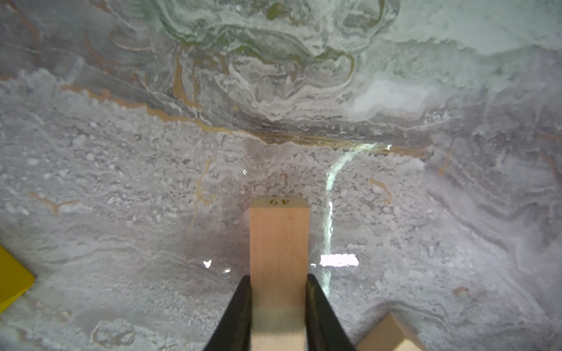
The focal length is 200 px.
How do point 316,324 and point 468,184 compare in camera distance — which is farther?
point 468,184

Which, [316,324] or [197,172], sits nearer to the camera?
[316,324]

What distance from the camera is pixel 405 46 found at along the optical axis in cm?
8.5

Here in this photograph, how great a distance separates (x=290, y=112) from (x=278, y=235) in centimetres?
5.0

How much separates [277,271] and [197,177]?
53 mm

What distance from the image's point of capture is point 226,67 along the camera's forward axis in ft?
0.273

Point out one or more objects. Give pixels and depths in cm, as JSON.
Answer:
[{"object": "tan building block", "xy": [278, 240], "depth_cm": 8.1}]

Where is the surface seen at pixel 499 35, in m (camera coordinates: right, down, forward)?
(0.097, -0.057, 0.086)

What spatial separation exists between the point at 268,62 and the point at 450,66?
0.081 metres

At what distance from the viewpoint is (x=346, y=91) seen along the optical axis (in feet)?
0.286

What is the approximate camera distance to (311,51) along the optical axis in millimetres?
84

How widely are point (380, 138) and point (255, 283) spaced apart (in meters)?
0.082

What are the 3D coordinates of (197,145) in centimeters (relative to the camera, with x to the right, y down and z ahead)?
(-3.6, -1.1, 8.8)

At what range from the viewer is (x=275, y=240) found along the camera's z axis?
0.081m

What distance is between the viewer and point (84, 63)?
8.0cm

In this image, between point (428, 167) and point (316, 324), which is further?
point (428, 167)

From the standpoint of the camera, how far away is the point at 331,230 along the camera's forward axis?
0.098m

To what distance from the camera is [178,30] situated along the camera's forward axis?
0.262 ft
